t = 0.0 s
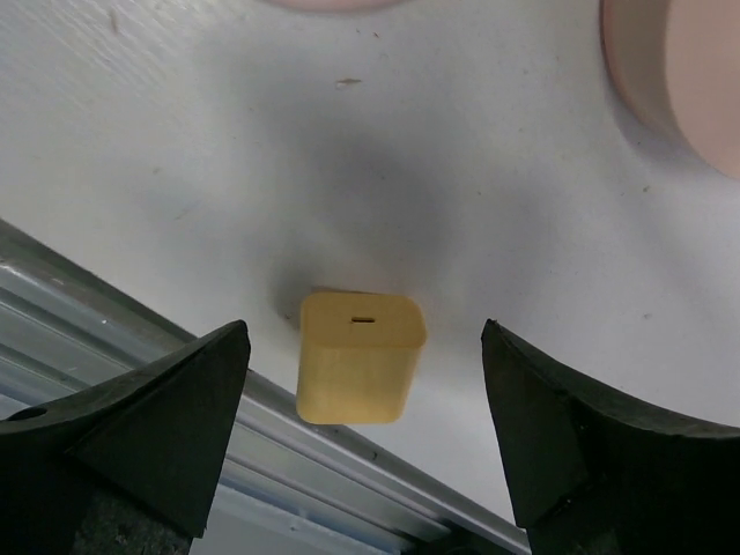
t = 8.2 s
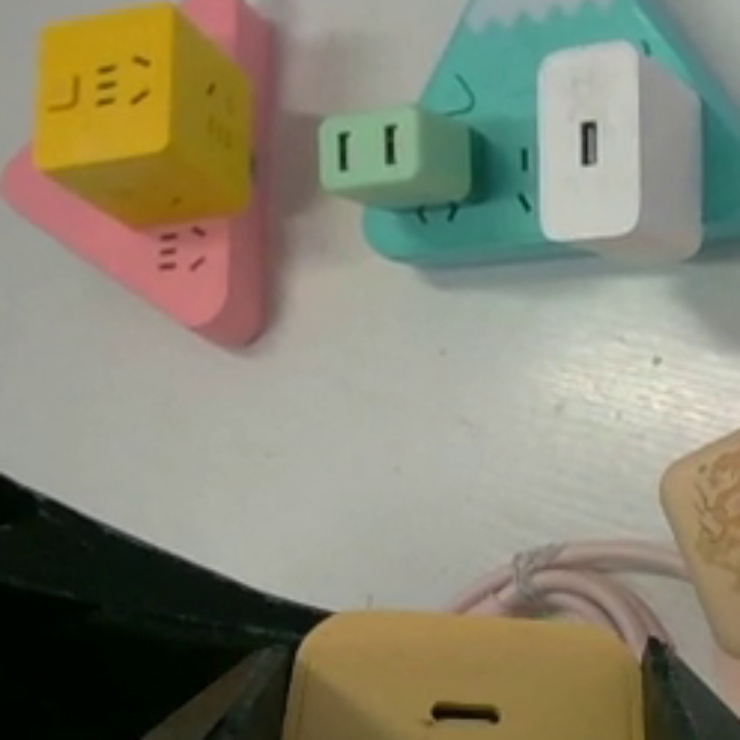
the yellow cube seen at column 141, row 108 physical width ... 0.083 m
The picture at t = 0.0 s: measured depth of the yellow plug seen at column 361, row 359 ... 0.149 m
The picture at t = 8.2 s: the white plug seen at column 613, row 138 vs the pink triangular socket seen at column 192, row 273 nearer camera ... the white plug
